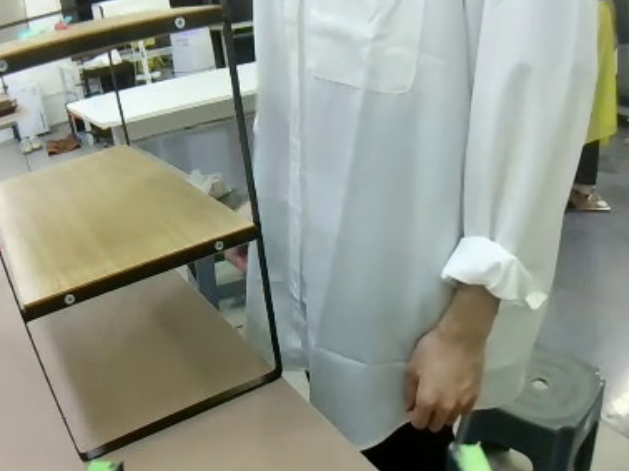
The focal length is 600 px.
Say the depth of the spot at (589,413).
about 107.3 centimetres

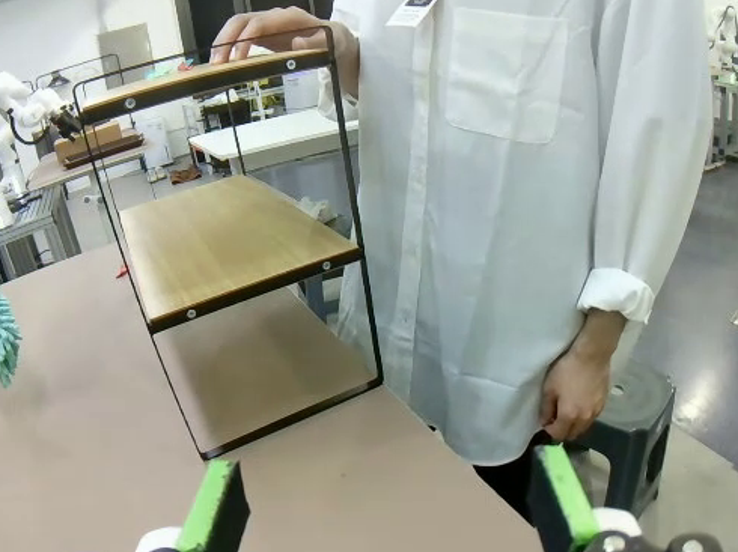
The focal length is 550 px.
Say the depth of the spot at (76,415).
about 58.0 centimetres

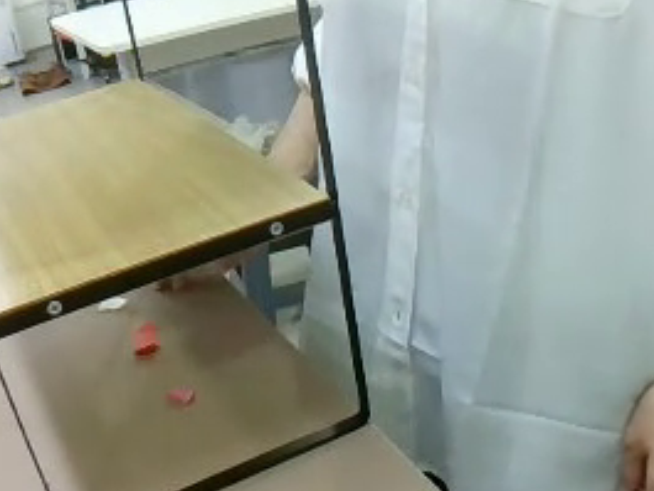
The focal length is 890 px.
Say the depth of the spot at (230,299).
about 75.7 centimetres

